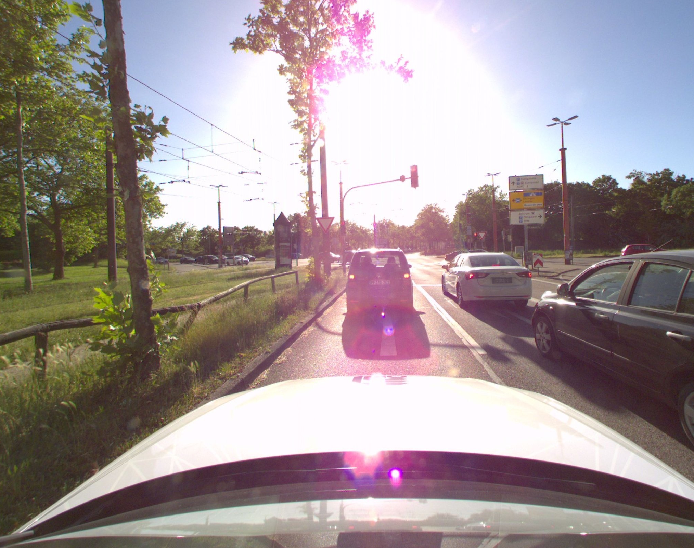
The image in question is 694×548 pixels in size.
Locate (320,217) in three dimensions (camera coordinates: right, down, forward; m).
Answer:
(-1.17, -2.53, 14.98)

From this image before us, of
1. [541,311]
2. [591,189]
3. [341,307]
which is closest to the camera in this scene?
[541,311]

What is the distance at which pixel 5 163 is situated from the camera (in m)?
22.7

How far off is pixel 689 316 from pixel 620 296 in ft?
2.60

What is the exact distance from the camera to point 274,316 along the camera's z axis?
23.7 ft

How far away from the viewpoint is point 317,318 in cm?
770

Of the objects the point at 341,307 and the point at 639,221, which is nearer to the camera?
the point at 341,307

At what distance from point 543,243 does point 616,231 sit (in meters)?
12.4

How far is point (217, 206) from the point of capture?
52.5m

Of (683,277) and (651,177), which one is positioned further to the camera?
(651,177)

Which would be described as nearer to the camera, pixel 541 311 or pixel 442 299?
pixel 541 311

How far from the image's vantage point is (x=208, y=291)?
14.0 m

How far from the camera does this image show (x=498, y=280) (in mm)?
7938

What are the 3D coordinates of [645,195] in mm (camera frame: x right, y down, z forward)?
(54738, -14089, 55517)

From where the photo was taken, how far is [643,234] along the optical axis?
2153 inches

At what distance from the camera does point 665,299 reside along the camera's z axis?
2.92 meters

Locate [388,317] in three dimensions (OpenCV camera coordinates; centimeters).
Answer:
(98, 99, 769)

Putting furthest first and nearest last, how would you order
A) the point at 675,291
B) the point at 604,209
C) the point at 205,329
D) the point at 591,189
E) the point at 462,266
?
the point at 591,189, the point at 604,209, the point at 462,266, the point at 205,329, the point at 675,291

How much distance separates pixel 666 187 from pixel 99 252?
96221mm

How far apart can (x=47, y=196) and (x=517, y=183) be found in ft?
119

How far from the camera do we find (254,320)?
663 cm

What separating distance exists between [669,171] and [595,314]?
78.6 m

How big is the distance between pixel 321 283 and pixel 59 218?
2803 centimetres
